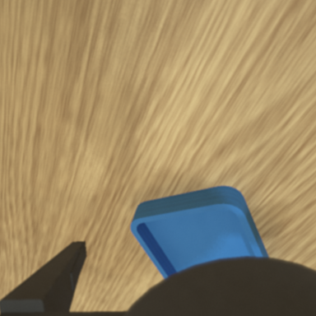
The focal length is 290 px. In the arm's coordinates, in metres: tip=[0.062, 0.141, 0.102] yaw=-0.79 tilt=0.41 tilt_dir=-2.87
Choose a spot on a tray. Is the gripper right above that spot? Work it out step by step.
Tray: at (196, 230)
Spot straight below the gripper: (209, 171)
Offset right in the picture ≈ -0.004 m
Offset up in the picture ≈ -0.047 m
Picture right, in the arm's axes = (cos(yaw), sin(yaw)) = (cos(-0.79), sin(-0.79)) = (0.704, -0.710)
Picture up, in the arm's axes = (-sin(yaw), cos(yaw)) = (0.710, 0.704)
Move = offset right × picture right + offset up × picture up = -0.004 × (0.704, -0.710) + (-0.047) × (0.710, 0.704) = (-0.036, -0.030) m
New position = tip + move = (0.062, 0.141) + (-0.036, -0.030) = (0.026, 0.111) m
Length of the move = √((-0.036)² + (-0.030)²) = 0.047 m
Lined up (within 0.02 m)? 0.047 ≥ 0.02, so no
